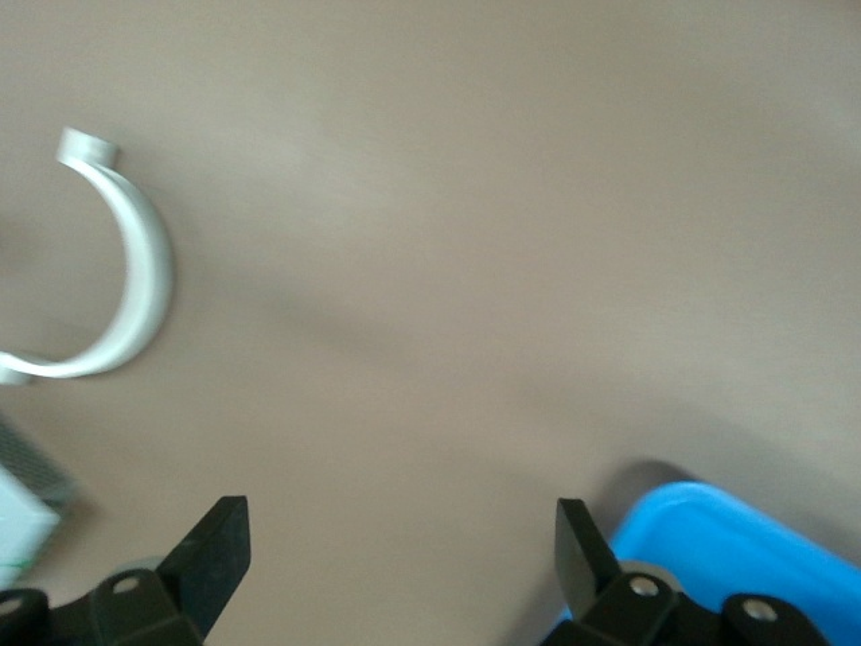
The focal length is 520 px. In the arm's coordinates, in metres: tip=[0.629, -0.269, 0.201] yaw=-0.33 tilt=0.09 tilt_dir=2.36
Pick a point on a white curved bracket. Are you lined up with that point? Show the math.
White curved bracket: pixel (90, 155)
Spot straight below the gripper: (445, 402)
Error right in the image ≈ -0.249 m
Error up in the image ≈ 0.181 m
Image right, in the arm's axes = (cos(yaw), sin(yaw)) = (cos(-0.33), sin(-0.33)) = (0.946, -0.324)
Image up, in the arm's axes = (-sin(yaw), cos(yaw)) = (0.324, 0.946)
Move = error right × image right + error up × image up = -0.249 × (0.946, -0.324) + 0.181 × (0.324, 0.946) = (-0.177, 0.252) m
Goal = tip + move = (0.629, -0.269) + (-0.177, 0.252) = (0.452, -0.017) m
Length of the move = √((-0.177)² + 0.252²) = 0.308 m
Lined up (within 0.02 m)? 0.308 ≥ 0.02, so no
